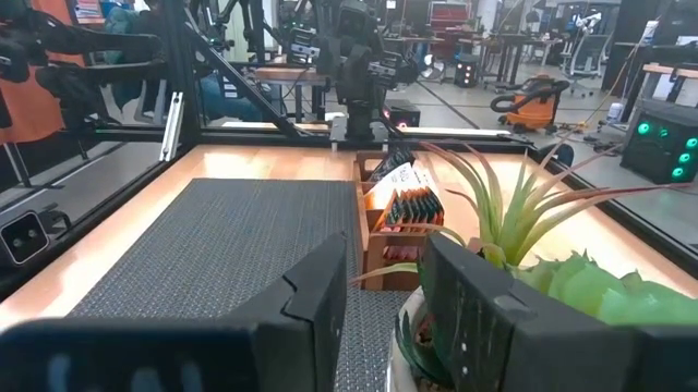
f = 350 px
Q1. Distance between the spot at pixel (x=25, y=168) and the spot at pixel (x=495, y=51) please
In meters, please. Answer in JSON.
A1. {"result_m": 4.92}

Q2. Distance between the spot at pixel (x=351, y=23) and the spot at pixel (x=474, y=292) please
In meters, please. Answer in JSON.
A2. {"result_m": 0.59}

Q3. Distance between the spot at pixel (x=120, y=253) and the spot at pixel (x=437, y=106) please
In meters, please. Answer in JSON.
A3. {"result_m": 4.15}

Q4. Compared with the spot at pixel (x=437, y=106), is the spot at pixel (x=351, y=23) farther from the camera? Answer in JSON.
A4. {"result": false}

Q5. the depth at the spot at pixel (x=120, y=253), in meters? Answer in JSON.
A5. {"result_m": 0.39}

